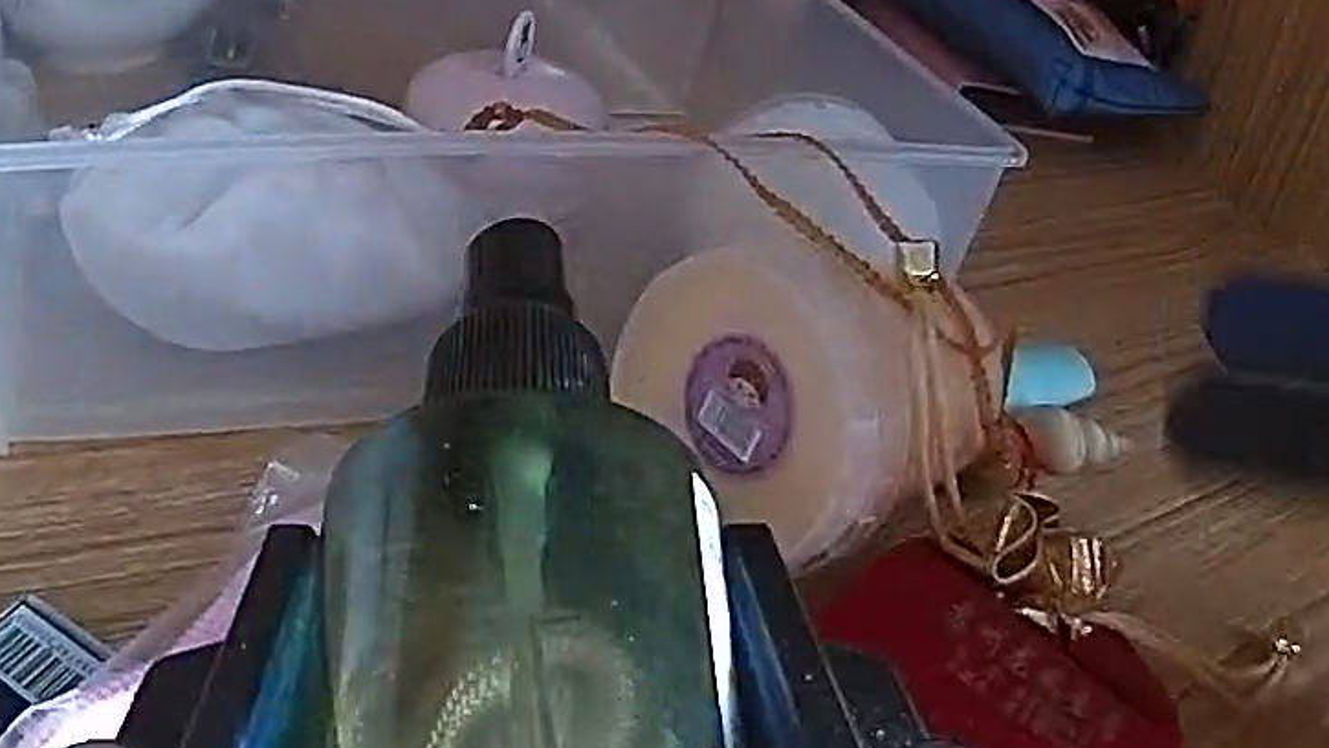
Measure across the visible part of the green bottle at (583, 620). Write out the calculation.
Actual span: about 3.6 cm
Opposite edges: (323, 620), (726, 620)
Apparent span = 726 - 323 = 403 px
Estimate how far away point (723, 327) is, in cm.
22.0
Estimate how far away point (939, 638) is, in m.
0.201
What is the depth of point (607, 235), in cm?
23.8
